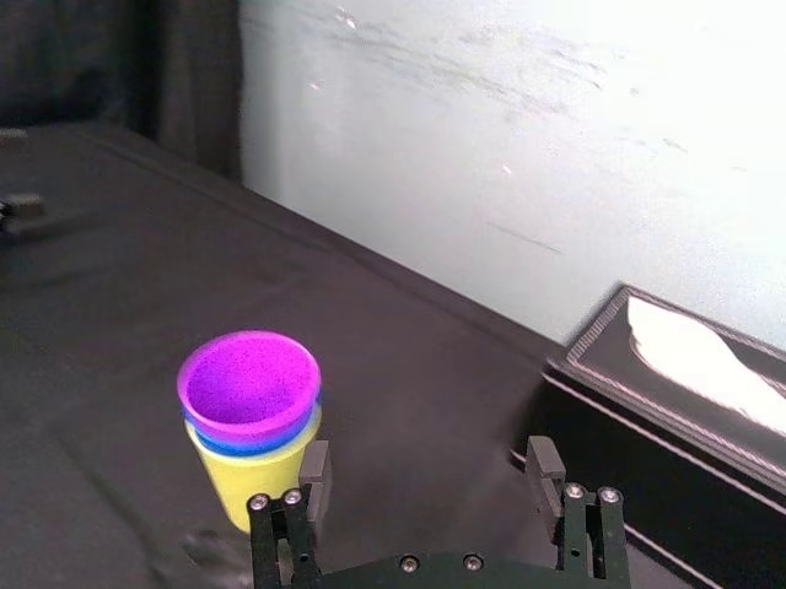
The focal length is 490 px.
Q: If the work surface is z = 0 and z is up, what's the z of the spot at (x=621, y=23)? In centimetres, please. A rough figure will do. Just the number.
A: 24
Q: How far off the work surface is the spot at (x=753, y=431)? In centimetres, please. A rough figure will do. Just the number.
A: 10
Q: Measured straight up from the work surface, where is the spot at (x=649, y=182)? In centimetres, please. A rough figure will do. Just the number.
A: 9
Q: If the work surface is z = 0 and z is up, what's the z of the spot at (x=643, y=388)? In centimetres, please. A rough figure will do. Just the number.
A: 10
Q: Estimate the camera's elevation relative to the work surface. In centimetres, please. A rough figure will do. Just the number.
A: 28
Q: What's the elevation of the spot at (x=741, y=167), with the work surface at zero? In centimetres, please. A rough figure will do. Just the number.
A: 13
